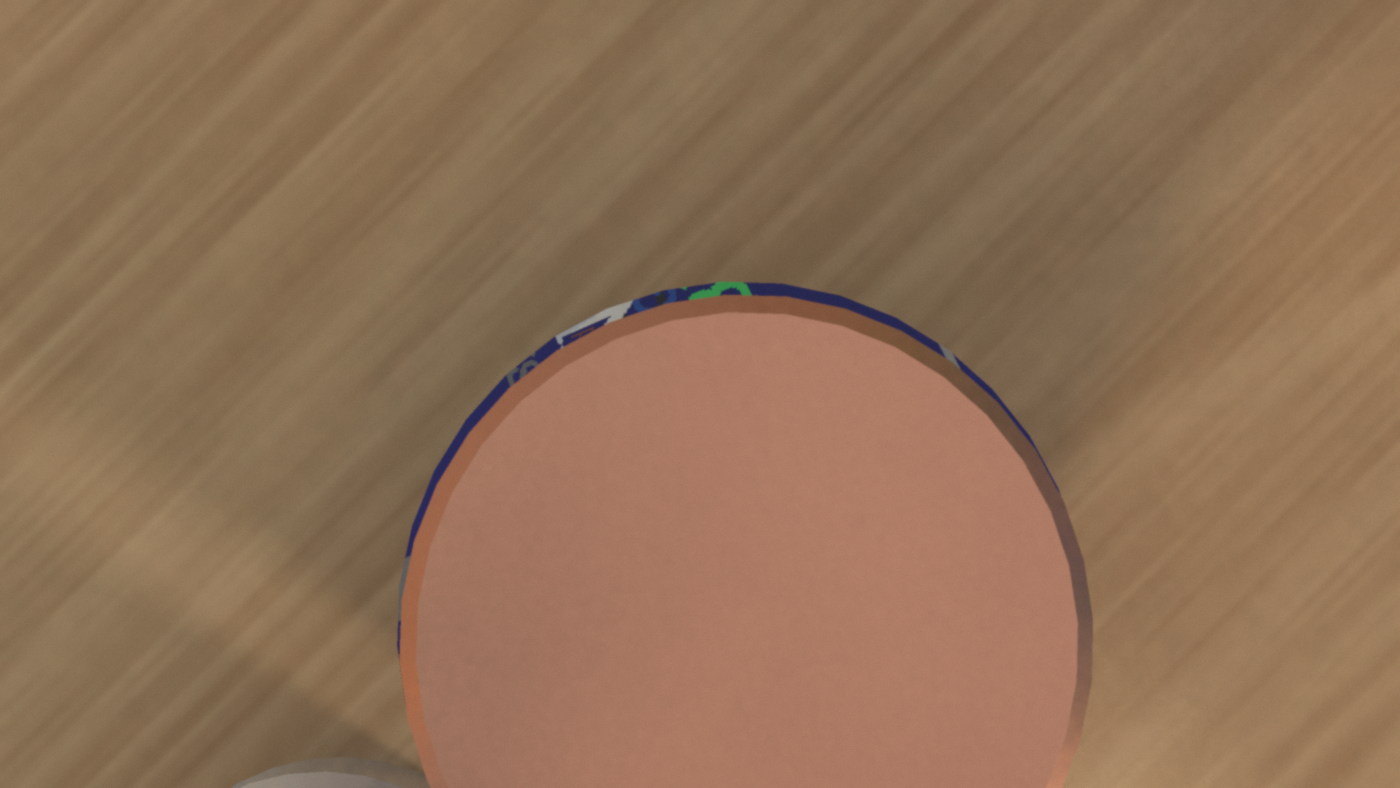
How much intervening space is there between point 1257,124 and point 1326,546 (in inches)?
2.73

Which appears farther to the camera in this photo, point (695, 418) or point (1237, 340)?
point (1237, 340)

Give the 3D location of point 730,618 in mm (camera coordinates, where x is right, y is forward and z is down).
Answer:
(3, 192, 23)

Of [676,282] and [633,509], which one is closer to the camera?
[633,509]

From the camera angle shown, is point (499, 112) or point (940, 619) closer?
point (940, 619)

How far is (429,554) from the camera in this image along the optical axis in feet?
0.630

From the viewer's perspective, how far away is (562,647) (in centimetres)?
19.2

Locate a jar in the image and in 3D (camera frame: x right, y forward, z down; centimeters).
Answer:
(744, 563), at (0.5, 19.2, 1.7)

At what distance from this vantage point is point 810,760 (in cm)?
19.1

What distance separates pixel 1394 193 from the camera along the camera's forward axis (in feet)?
0.999

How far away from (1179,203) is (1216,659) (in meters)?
0.074

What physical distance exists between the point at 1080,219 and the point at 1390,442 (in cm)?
6.2

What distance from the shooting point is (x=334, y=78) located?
0.305m

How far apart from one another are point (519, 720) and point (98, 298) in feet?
0.478

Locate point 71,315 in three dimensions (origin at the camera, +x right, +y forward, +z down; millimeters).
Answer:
(-102, 303, -13)

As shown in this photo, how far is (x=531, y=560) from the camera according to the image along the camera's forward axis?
192mm

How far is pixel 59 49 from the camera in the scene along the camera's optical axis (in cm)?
30.5

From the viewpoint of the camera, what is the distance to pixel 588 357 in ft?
0.633
